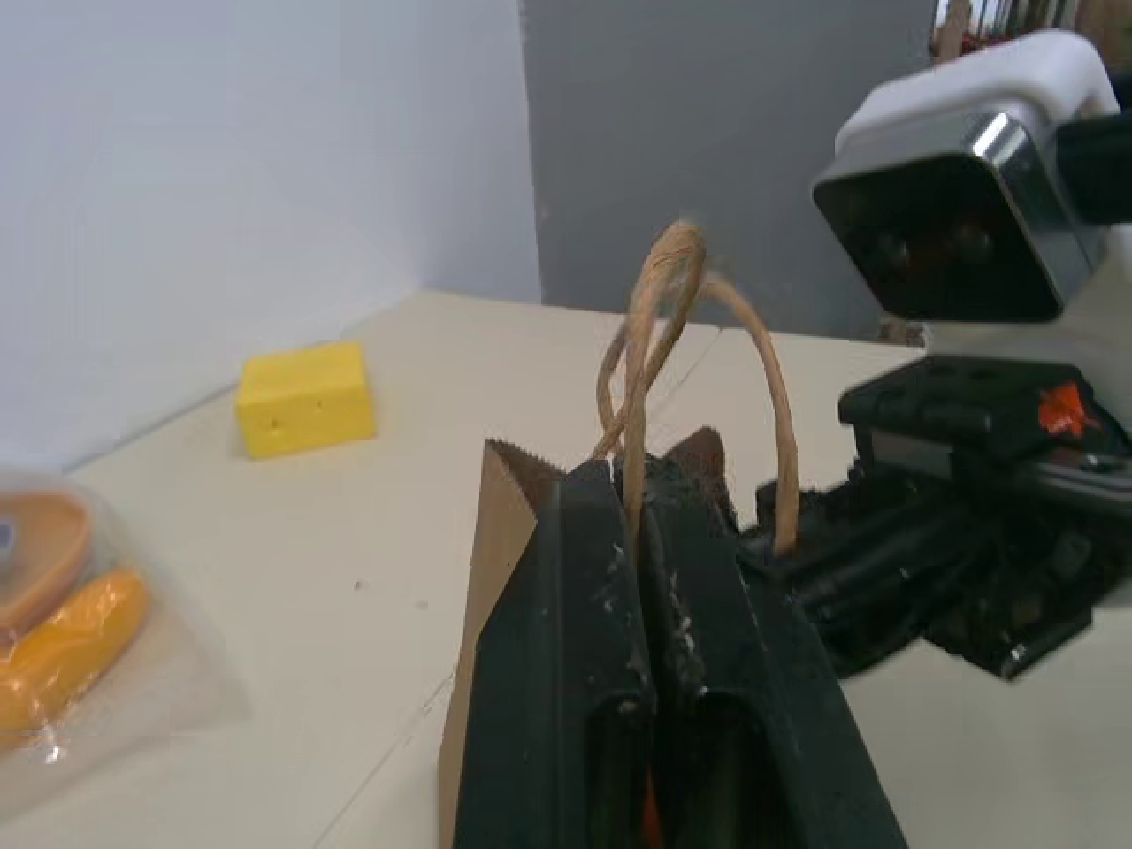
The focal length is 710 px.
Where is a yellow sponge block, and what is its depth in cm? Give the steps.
Location: (280, 414)
Opposite edges: (238, 411), (368, 387)
Span in pixels = √((368 − 238)² + (411 − 387)²) = 132 px
True span ≈ 10.5 cm
Depth = focal length × true span / span in pixels = 710 × 10.5 / 132 = 56.5 cm
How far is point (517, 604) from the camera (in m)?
0.07
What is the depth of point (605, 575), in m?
0.07
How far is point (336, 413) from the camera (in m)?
0.59
